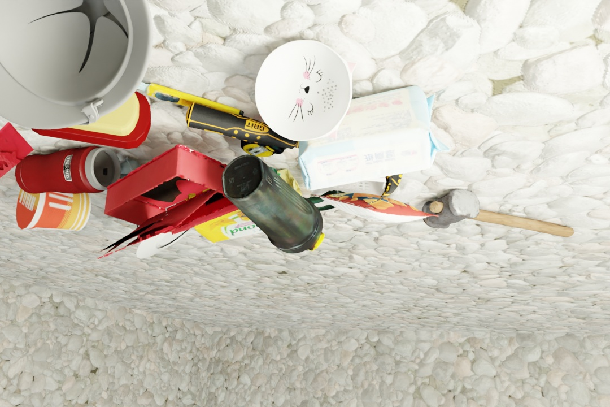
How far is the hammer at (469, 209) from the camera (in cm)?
99.8
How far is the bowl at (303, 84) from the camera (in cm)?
61.7
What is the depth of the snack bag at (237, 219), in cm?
100.1
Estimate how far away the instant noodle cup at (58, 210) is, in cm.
113.5
